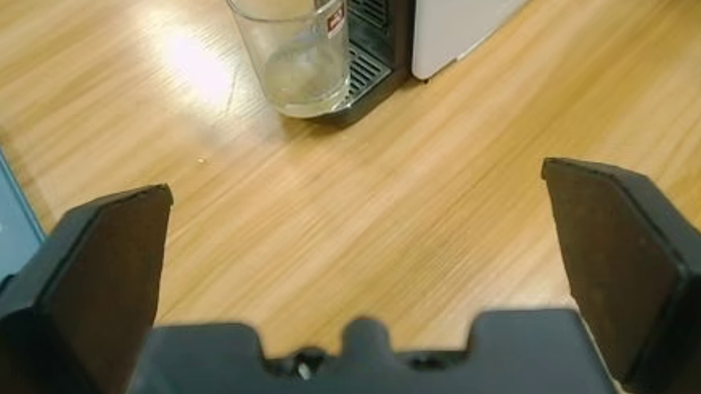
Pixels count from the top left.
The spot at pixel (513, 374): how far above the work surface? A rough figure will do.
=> 23 cm.
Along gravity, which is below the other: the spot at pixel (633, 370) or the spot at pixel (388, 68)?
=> The spot at pixel (388, 68).
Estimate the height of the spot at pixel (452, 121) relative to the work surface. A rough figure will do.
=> 0 cm.
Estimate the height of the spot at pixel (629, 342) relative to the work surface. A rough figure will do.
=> 20 cm.
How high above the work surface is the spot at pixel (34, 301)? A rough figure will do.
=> 22 cm.
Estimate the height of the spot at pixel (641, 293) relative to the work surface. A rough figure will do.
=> 21 cm.
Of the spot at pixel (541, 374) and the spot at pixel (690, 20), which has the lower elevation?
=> The spot at pixel (690, 20).
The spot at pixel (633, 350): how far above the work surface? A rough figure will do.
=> 20 cm.
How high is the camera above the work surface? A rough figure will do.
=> 28 cm.
